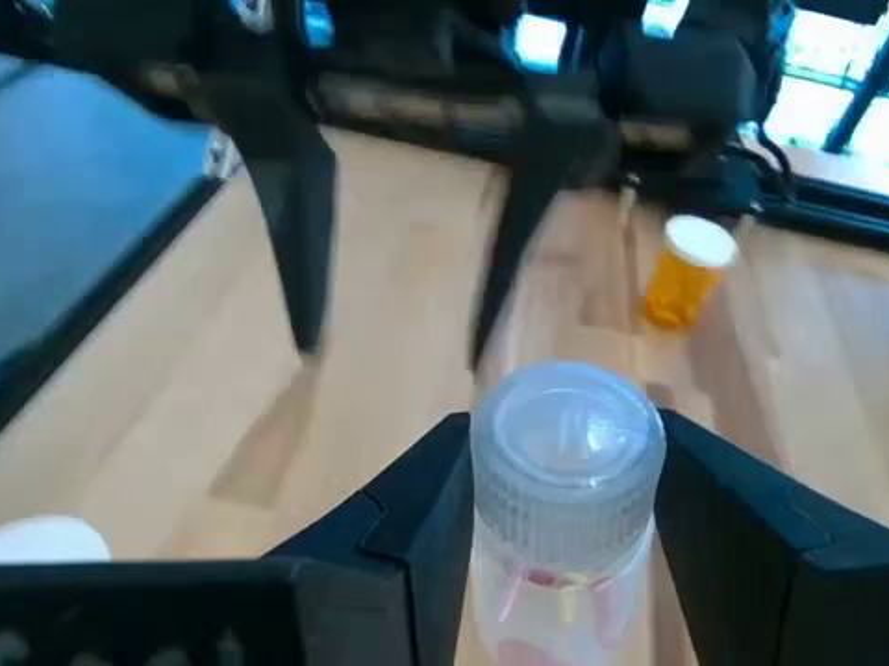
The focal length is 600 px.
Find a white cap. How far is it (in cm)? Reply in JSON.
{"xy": [565, 433], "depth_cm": 9.8}
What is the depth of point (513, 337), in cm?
38.3
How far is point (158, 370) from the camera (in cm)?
31.9
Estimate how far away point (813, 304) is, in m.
0.464
